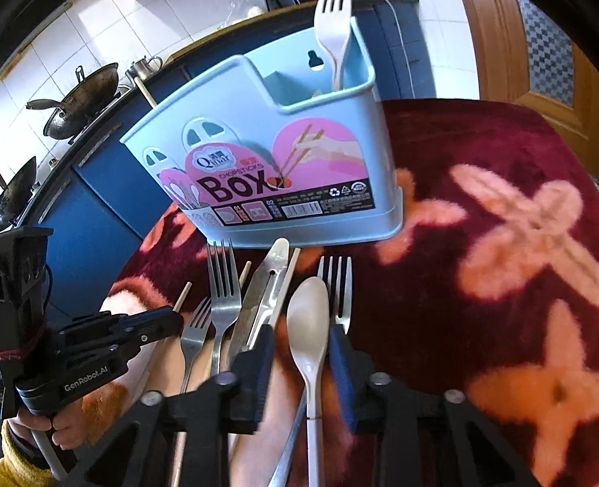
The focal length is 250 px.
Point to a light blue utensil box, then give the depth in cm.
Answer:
[299,156], 13.5 cm

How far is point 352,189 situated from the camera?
0.146 m

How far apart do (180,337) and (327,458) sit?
5.27 inches

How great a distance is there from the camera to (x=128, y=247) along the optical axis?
61.2 cm

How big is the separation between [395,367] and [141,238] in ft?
2.415

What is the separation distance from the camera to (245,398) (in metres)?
0.071

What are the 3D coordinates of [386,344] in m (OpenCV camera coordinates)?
(0.046, 0.052, 0.117)

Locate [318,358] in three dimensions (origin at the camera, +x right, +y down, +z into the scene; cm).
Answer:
(0.9, 5.7, 11.6)

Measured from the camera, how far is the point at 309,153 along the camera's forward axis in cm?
13.2

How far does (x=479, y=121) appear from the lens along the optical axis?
22.0 cm

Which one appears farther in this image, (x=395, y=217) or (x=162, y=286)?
(x=162, y=286)

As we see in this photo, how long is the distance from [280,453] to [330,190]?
0.499 feet

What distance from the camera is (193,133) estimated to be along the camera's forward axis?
0.438 ft

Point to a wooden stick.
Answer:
(145, 91)

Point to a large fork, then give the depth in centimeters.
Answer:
[223,287], 17.4 centimeters

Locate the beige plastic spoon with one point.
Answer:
(309,316)

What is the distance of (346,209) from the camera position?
160 mm

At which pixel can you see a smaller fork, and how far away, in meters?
[194,332], 0.163 meters

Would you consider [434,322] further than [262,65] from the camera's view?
No

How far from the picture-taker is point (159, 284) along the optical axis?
0.750 ft

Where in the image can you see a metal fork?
(336, 287)

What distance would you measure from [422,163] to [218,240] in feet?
0.673

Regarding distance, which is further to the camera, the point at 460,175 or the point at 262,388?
the point at 460,175
